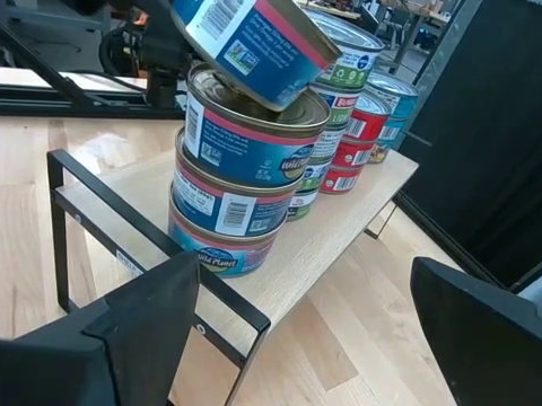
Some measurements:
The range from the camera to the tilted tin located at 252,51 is 159 millimeters.
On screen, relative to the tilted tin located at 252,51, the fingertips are lower.
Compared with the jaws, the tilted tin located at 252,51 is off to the left.
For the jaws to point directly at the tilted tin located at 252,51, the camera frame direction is up.
